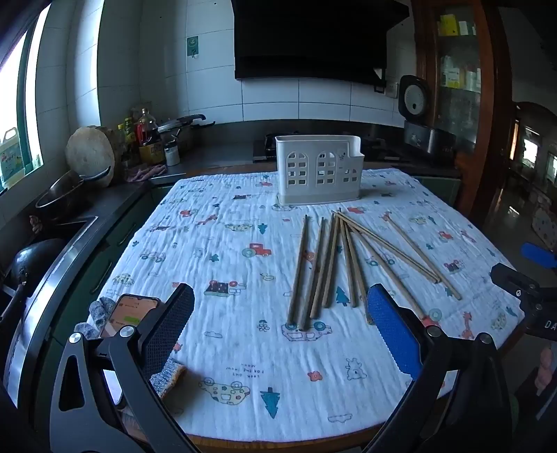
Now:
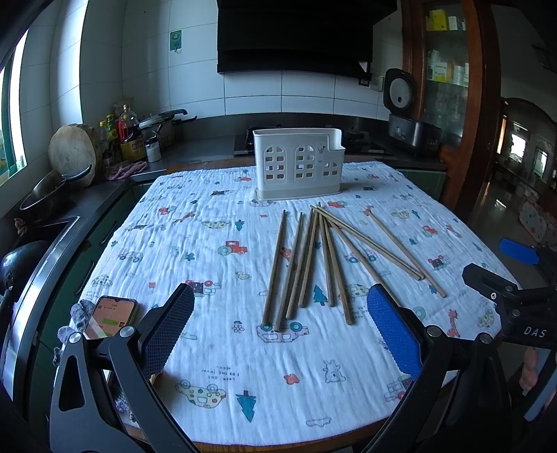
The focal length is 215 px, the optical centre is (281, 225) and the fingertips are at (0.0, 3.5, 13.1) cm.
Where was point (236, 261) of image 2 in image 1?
[261, 263]
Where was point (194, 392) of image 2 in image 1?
[217, 389]
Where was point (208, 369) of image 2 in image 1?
[232, 367]
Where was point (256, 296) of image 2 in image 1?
[281, 296]
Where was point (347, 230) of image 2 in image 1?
[367, 235]
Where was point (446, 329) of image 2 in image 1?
[460, 330]
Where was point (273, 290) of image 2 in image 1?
[297, 291]
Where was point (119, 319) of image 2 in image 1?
[141, 317]
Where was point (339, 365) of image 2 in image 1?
[361, 362]
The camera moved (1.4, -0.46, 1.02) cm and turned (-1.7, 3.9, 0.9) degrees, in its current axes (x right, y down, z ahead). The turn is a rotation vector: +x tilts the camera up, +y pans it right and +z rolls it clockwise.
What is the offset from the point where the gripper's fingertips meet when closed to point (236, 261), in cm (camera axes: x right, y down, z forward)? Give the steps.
Same point in image 1: (261, 263)
Lens distortion: small
With the camera's turn undone = (261, 263) rotated by (1.7, -3.9, -0.9) degrees = (247, 257)
Parallax in x = 247 - 236 = 11 px
Pixels from centre = 247 - 281 = -34 px
Depth = (focal length × move right - pixels from centre × move ahead) / parallax = (215 × 1.4 - (-34) × 1.02) / 11 = (301 - (-34.68)) / 11 = 335.68 / 11 = 30.5 cm
Right of the camera ≈ -6.4 cm
Down from the camera ≈ 5.3 cm
Offset = (right, down, depth) - fingertips = (-6.4, 5.3, 30.5) - (0.0, 3.5, 13.1) = (-6.4, 1.8, 17.4) cm
Would closing now pinch that exact spot? no
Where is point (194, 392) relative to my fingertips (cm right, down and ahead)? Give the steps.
Same point in image 1: (217, 389)
Lens distortion: too large to triangulate
Depth by eye ≈ 14.8 cm
Right of the camera ≈ -8.4 cm
Down from the camera ≈ 16.2 cm
Offset = (right, down, depth) - fingertips = (-8.4, 16.2, 14.8) - (0.0, 3.5, 13.1) = (-8.4, 12.7, 1.7) cm
Would closing now pinch that exact spot? no
